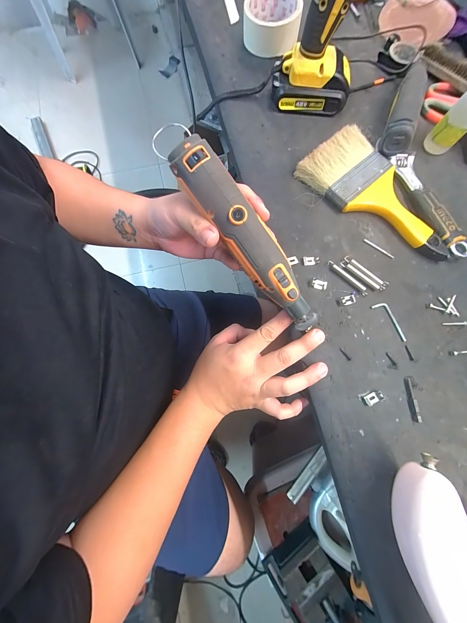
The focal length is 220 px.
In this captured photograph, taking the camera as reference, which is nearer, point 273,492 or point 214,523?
point 214,523

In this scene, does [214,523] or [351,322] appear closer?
[351,322]

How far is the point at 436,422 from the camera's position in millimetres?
254

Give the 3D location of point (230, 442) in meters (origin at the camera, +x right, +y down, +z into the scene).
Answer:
(-0.011, 0.561, 0.942)

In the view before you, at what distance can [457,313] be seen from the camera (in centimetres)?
27.7

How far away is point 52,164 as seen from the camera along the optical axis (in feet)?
1.024

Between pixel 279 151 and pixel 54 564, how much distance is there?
21.21 inches

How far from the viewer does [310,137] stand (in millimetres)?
339

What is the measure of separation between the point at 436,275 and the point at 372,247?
0.295 ft

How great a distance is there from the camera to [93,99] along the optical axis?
1.371 m

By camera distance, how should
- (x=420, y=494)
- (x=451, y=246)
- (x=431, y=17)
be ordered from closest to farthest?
(x=420, y=494) → (x=451, y=246) → (x=431, y=17)

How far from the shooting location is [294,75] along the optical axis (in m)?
0.307

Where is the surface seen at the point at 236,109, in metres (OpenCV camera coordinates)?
(0.004, -0.322, 0.350)

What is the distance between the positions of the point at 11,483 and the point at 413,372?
0.389 metres

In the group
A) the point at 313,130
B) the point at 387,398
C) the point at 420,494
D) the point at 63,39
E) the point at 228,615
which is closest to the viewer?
the point at 420,494

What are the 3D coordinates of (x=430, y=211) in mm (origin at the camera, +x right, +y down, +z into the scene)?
(267, -135, 297)

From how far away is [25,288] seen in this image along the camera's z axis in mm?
172

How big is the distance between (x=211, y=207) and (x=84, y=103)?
1.886 metres

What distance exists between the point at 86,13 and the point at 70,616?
2.510 metres

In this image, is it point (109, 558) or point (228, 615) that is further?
point (228, 615)

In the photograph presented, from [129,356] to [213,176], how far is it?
0.756 ft

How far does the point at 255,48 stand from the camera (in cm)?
36.4

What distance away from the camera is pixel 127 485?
255mm
